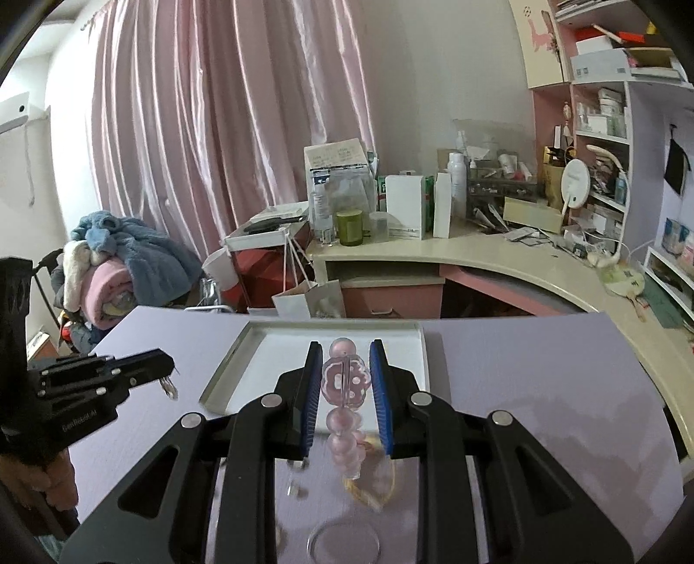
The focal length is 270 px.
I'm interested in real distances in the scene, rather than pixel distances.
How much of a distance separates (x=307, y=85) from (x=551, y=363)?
113.0 centimetres

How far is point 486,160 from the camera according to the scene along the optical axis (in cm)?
79.3

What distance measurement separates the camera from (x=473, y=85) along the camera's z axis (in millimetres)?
750

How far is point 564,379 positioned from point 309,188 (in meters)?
0.824

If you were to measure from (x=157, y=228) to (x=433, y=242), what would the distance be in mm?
1335

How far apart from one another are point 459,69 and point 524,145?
0.395 meters

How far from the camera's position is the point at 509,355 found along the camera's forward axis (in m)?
0.335

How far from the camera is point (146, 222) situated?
1.121 meters

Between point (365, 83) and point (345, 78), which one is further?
point (345, 78)

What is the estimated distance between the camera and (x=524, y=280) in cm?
60.0

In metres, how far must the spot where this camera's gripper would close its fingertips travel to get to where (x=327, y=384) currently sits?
0.022

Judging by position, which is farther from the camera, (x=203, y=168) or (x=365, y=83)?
(x=203, y=168)

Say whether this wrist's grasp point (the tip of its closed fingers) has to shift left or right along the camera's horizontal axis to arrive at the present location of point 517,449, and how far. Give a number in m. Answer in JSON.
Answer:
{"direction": "right", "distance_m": 0.044}

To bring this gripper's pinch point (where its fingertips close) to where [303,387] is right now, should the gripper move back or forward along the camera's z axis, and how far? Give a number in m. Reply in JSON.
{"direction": "back", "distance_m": 0.047}

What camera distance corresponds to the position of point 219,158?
3.061 ft

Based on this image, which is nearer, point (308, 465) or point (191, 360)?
point (308, 465)

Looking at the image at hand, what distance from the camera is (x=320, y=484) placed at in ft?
0.723

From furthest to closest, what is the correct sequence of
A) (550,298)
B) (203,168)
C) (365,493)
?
(203,168) > (550,298) > (365,493)

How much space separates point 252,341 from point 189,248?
3.305ft

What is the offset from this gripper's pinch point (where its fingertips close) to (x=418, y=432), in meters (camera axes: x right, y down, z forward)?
(0.019, 0.006, -0.065)

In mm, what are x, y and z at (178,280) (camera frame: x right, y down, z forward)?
(-765, -7, 1051)

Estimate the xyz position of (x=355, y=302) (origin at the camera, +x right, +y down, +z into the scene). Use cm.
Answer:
(2.8, 6.3, 81.7)

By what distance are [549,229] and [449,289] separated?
419 millimetres

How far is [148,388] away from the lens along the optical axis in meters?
0.344

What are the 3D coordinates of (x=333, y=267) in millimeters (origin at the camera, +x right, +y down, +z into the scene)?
(-37, -42, 800)

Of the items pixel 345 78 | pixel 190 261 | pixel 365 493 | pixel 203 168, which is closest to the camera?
pixel 365 493

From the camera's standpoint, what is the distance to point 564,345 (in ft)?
1.048
